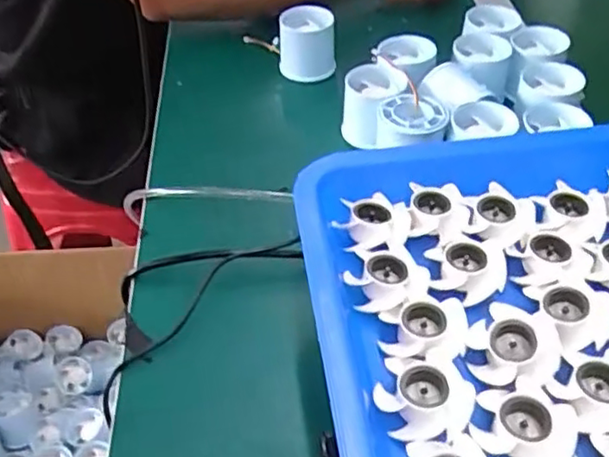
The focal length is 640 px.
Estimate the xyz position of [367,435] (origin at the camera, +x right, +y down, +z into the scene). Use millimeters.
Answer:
(28, 91, 276)

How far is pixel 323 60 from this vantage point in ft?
2.052

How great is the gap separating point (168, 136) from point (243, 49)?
12.2cm

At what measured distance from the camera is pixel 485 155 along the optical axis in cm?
39.1

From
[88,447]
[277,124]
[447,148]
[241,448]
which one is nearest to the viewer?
[241,448]

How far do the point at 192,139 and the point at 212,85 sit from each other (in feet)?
0.199

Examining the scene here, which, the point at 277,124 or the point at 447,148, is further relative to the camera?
the point at 277,124

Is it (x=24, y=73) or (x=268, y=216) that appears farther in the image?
(x=24, y=73)

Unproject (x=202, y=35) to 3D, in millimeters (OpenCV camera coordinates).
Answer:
(-105, -198, 668)

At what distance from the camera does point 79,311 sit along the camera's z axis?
38.62 inches

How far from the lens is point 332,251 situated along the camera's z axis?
36.6 cm

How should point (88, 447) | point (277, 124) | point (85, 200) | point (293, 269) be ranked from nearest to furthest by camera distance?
point (293, 269), point (277, 124), point (88, 447), point (85, 200)

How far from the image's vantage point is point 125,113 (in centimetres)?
80.3

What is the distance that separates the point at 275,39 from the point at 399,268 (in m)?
0.396

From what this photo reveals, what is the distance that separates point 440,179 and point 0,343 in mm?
865

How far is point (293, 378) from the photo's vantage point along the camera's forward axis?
1.252 feet

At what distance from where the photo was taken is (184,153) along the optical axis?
2.239 ft

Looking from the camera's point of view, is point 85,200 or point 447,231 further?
point 85,200

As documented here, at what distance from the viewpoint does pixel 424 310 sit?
32.2 cm

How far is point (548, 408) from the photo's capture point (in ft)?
0.904

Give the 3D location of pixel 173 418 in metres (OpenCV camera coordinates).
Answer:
(-0.077, 0.112, 0.373)

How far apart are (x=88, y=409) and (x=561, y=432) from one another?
29.09 inches

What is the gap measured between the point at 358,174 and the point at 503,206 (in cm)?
8.8
